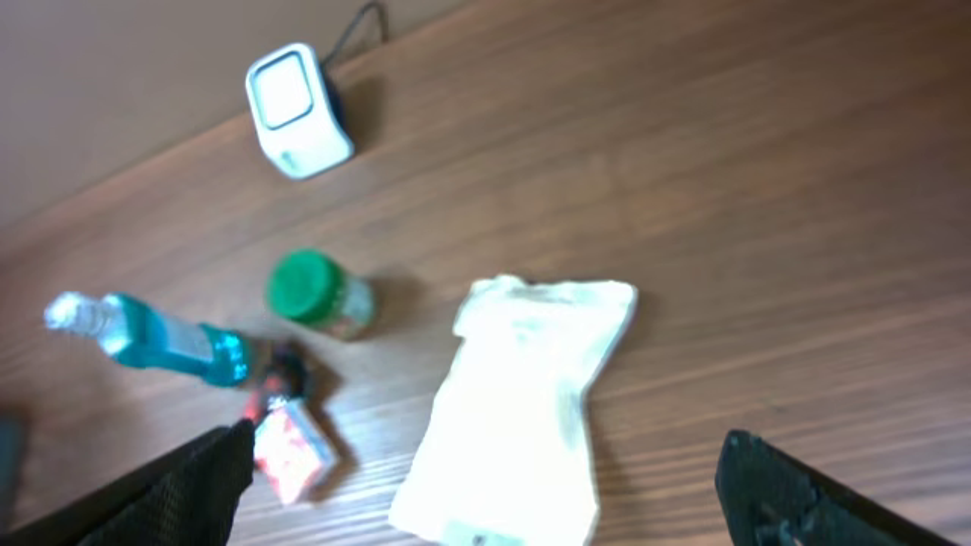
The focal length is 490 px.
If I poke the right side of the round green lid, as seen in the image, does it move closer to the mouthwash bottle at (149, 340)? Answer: yes
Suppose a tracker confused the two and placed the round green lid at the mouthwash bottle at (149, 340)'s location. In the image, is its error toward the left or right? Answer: left
